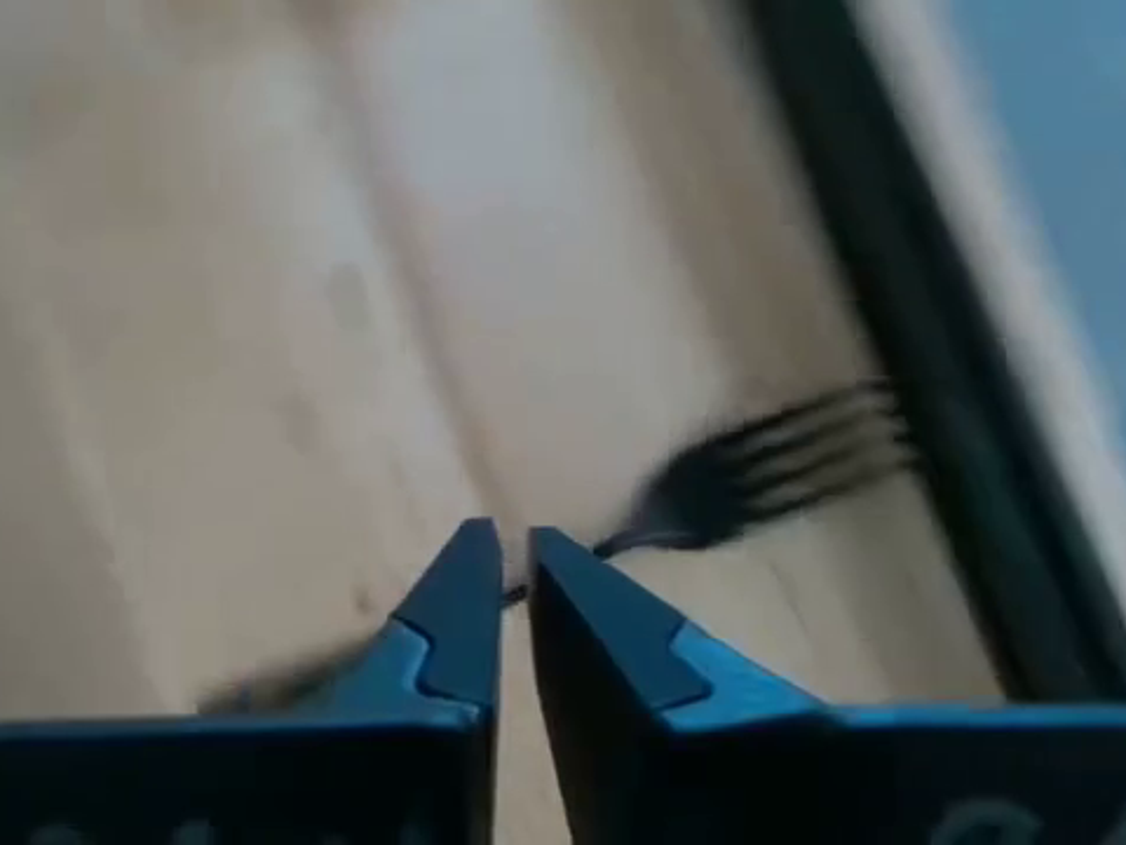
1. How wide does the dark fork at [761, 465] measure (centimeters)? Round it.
Just about 2cm.
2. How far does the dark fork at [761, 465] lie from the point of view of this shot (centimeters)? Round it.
Looks like 17cm.
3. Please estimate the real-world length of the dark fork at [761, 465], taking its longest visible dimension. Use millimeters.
About 69mm, I think.
